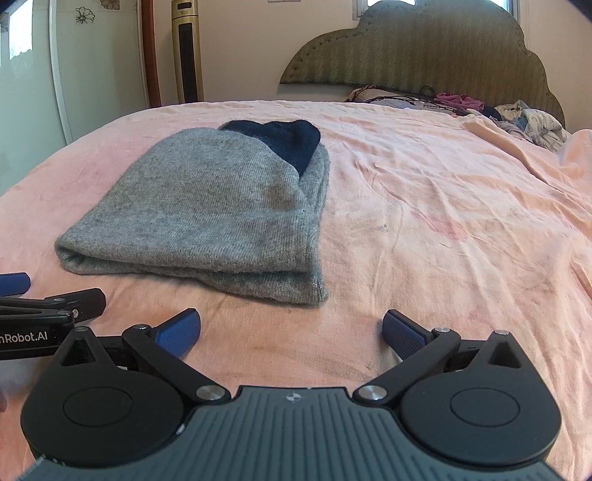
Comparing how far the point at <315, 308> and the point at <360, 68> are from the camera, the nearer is the point at <315, 308>.
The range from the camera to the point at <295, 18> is 103.0 cm.
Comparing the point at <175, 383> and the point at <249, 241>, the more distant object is the point at <249, 241>.
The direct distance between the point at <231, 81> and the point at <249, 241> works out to 143.5 cm.
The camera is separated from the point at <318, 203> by 21.9 cm.
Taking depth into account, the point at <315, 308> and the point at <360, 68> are 143.0 cm apart.
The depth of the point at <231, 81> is 124.9 cm.
